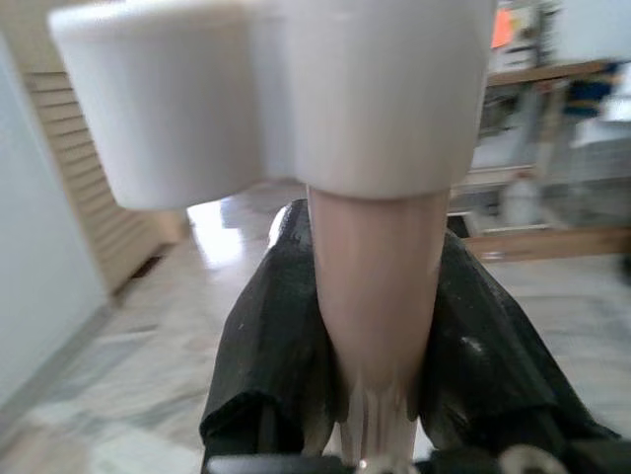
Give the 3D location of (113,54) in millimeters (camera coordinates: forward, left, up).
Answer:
(68, 35, 30)

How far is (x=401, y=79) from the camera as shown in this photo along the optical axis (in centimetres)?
6.5

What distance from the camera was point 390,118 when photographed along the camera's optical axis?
0.225 feet

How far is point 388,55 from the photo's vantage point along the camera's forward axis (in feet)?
0.208

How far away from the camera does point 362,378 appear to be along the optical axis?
6.2 cm

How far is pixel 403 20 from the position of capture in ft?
0.198

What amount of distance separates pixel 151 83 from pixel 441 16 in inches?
1.95

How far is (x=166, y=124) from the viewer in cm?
7.4

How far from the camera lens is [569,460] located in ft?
0.263

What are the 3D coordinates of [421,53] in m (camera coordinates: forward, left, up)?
(0.063, -0.017, 0.028)

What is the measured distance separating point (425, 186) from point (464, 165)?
0.44 inches

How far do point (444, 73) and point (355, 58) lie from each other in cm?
1.5

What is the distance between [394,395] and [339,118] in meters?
0.048

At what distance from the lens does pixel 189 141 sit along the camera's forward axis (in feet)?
0.248

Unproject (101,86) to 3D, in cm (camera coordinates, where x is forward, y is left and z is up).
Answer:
(7.2, 3.9, 2.6)

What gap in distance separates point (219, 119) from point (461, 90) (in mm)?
44

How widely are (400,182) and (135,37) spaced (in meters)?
0.052

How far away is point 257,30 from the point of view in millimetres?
70
